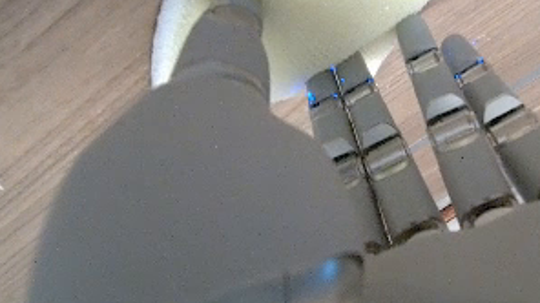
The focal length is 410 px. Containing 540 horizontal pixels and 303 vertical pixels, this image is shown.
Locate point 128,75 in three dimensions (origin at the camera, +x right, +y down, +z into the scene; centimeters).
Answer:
(-5.2, -2.8, 17.5)

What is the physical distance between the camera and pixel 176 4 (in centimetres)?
14.2

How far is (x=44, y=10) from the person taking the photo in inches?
5.63

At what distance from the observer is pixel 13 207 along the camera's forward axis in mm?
234

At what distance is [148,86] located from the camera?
0.600 feet

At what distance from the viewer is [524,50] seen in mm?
250

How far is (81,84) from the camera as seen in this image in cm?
17.4

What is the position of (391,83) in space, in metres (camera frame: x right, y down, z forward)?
(0.074, -0.038, 0.235)

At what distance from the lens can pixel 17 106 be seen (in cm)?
17.6

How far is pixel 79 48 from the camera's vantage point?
158 millimetres

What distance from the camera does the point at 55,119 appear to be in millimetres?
187

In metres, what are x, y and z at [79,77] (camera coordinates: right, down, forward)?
(-0.067, -0.026, 0.170)
